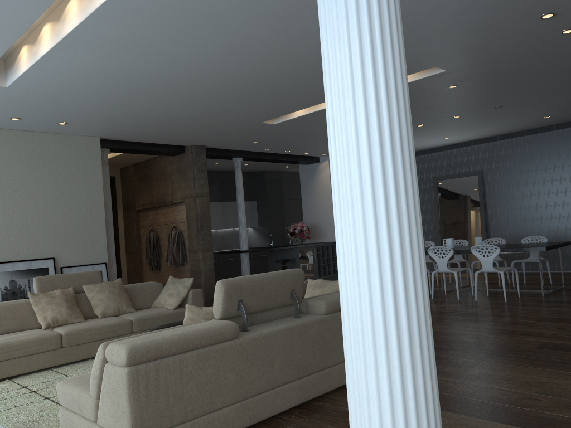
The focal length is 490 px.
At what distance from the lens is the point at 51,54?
14.7ft

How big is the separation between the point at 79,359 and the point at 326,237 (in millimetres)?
7544

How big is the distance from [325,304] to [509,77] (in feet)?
14.8

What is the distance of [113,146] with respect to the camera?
27.4 ft

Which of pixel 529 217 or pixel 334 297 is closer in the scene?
pixel 334 297

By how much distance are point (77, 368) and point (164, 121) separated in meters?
3.70

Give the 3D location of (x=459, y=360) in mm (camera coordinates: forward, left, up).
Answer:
(4283, -1509, -1268)

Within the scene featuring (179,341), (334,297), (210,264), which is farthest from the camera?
(210,264)

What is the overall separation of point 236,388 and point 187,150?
6.90m

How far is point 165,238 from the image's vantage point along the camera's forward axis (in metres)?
10.1

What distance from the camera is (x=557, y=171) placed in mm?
10015

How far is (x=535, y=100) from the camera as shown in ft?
25.5

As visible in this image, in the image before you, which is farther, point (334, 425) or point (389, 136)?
point (334, 425)

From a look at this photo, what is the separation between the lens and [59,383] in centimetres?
318

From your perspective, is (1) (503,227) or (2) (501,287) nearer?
(2) (501,287)

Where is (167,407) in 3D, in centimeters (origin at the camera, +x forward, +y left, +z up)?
(265, 64, -104)

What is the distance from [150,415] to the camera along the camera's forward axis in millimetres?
2584

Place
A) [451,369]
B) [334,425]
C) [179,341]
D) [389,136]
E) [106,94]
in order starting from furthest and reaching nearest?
[106,94] → [451,369] → [334,425] → [179,341] → [389,136]

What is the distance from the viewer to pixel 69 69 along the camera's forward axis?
4.87m

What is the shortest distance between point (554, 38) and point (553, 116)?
4697 millimetres

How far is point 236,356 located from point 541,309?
482 cm

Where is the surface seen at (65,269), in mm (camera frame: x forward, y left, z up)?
(7342, 3266, -824)

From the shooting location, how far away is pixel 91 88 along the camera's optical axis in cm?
552
